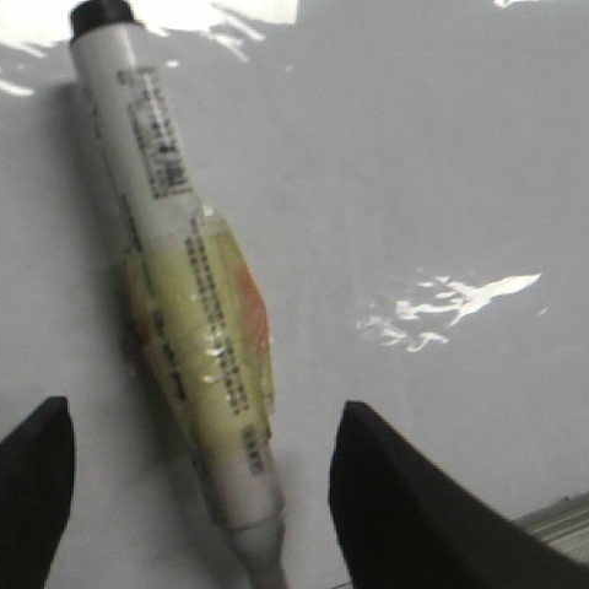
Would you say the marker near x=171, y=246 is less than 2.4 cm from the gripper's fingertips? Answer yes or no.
no
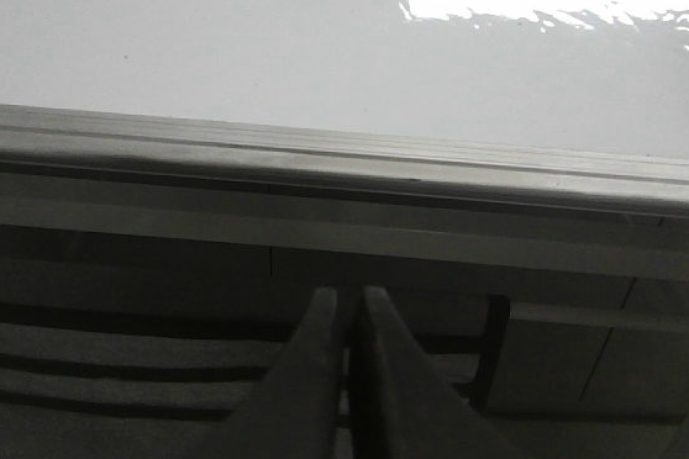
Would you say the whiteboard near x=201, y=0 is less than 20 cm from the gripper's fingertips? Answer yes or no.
yes
